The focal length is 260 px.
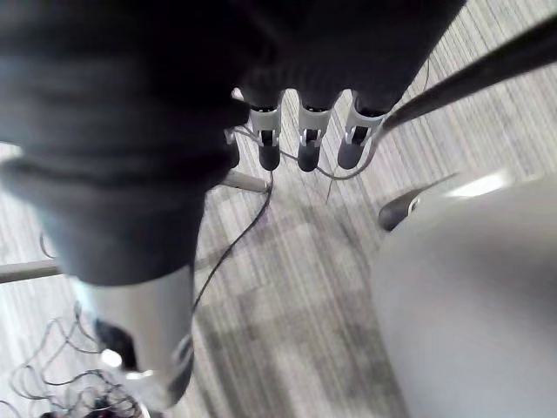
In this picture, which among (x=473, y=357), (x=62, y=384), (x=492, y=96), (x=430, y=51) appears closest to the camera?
(x=430, y=51)

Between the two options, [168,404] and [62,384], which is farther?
[62,384]

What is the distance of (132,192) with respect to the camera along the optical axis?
7.3 cm

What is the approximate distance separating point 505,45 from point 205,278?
0.654m

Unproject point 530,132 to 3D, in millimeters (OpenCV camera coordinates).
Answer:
(467, -155, 468)

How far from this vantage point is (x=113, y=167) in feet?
0.206

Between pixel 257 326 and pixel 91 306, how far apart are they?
549mm

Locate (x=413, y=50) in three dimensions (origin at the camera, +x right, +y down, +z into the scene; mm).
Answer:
(37, -44, 69)

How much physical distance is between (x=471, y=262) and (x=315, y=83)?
0.488 feet

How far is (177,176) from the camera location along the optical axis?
0.067 meters

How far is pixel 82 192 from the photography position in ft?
0.235

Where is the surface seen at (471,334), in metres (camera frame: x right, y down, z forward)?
(0.109, 0.063, 0.143)

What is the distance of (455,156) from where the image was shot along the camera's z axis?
0.503 metres

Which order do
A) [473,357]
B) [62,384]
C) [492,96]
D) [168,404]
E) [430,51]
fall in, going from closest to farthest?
[430,51] < [473,357] < [168,404] < [492,96] < [62,384]

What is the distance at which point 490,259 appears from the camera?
0.151m

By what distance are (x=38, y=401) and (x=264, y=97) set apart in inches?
48.99

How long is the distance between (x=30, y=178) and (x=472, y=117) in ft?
2.099

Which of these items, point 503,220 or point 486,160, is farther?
point 486,160

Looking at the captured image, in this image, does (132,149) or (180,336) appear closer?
(132,149)

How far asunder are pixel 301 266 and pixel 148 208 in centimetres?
52.8

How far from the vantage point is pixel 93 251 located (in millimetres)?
88

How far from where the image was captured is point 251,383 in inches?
24.14

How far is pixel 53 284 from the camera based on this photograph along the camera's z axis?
2.702ft
